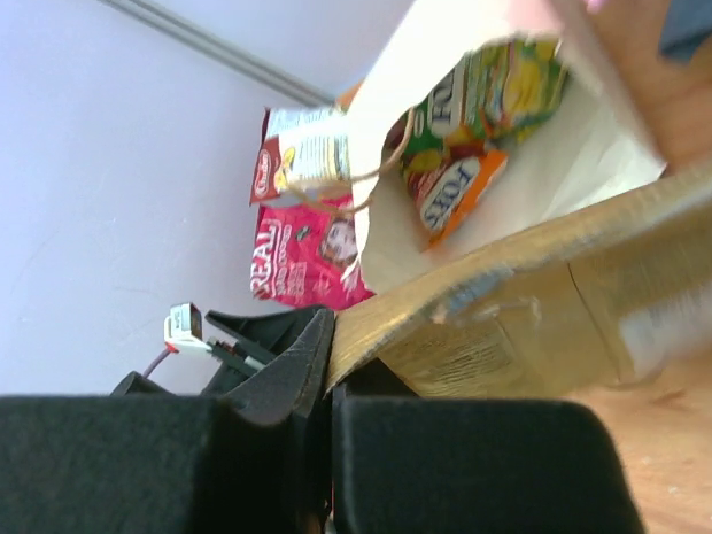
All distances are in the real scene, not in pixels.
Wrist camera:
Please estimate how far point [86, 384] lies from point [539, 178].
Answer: ~689 mm
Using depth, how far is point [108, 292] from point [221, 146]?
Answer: ~323 mm
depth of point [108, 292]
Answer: ~702 mm
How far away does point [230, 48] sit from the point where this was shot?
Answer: ~822 mm
